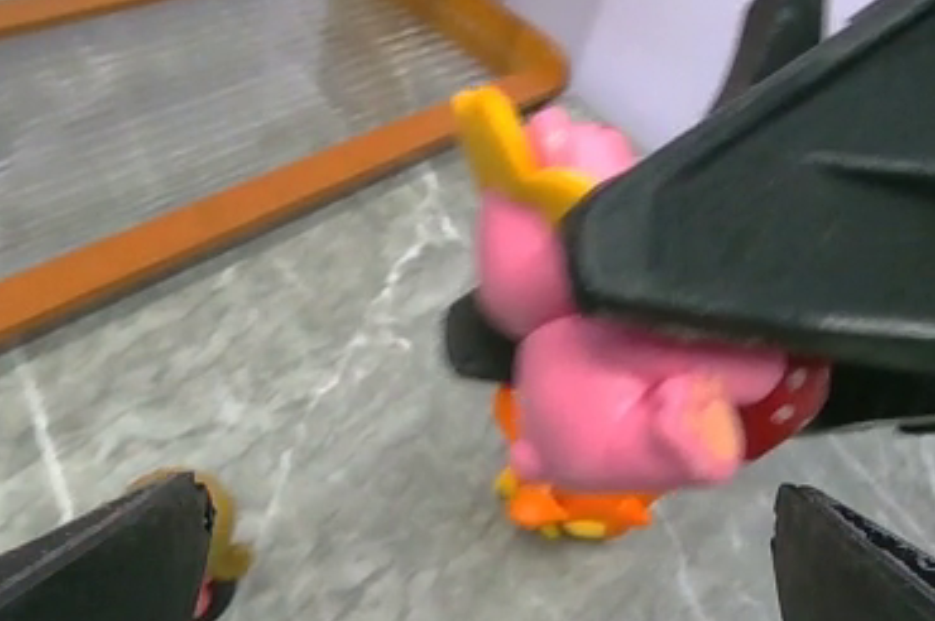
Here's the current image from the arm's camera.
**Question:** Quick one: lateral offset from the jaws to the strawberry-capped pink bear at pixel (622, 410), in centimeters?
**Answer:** right 1.8 centimeters

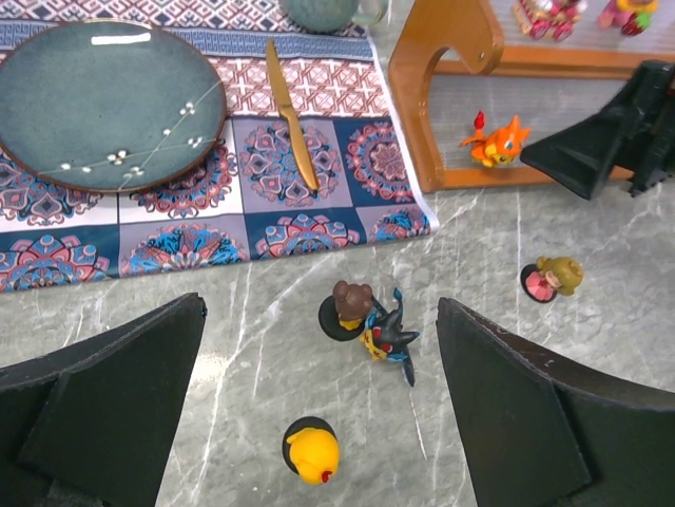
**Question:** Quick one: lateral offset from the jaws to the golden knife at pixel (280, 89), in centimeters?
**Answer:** left 6.4 centimeters

